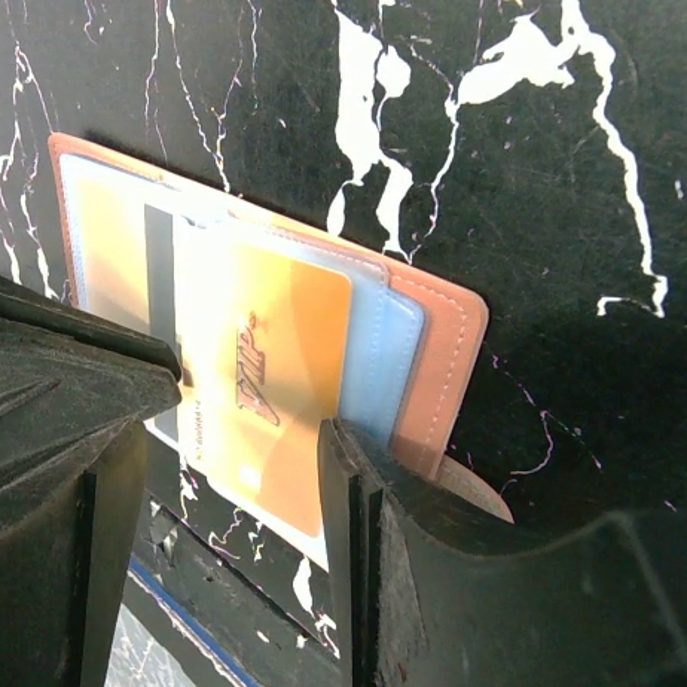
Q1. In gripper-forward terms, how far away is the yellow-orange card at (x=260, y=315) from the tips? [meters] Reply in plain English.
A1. Along the gripper's pointing direction, the yellow-orange card at (x=260, y=315) lies ahead of the fingertips by 0.025 meters.

